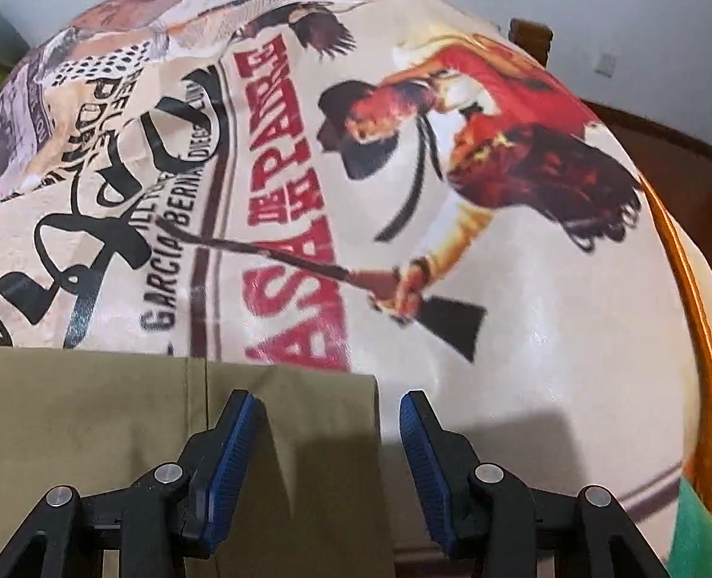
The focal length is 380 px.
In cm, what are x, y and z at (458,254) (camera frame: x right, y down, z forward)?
(3.6, -1.2, 13.0)

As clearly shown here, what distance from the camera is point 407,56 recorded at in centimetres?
17.3

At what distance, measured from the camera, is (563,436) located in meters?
0.097

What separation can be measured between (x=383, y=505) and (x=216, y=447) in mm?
58

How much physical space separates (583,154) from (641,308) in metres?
0.070

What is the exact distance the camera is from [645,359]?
10.0cm

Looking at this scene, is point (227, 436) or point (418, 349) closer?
point (227, 436)

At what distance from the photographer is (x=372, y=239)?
152 millimetres

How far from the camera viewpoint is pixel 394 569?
0.097m

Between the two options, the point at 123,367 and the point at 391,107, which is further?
the point at 391,107

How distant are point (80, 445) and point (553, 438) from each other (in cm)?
15.0

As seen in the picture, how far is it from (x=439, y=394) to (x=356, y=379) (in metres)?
0.027

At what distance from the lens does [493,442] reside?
0.103 meters

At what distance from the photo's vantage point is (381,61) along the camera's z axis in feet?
0.578

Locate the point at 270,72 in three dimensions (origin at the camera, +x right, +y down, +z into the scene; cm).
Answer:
(-5.0, -13.6, 20.6)

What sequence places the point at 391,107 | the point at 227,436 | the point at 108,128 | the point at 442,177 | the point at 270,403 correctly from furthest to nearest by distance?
the point at 108,128 → the point at 391,107 → the point at 442,177 → the point at 270,403 → the point at 227,436

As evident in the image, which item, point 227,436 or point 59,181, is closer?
point 227,436

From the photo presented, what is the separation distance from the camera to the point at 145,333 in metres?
0.118

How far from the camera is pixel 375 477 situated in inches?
4.28

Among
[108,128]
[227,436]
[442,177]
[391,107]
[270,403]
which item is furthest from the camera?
[108,128]

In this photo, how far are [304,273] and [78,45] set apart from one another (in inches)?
16.94

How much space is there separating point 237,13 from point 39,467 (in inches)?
14.62

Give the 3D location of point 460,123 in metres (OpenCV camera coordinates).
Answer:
(0.045, -0.071, 0.148)
